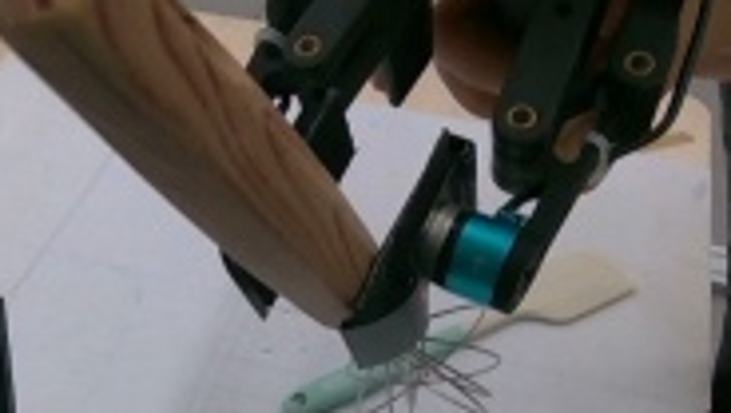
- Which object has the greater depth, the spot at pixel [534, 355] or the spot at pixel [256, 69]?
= spot at pixel [534, 355]
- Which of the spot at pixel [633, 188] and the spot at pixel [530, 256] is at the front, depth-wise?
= spot at pixel [530, 256]
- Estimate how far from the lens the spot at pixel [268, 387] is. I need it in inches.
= 16.9
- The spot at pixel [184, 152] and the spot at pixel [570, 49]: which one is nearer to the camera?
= spot at pixel [184, 152]
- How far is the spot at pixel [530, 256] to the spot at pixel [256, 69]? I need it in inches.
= 2.7
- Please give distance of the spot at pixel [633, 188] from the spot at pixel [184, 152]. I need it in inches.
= 19.4
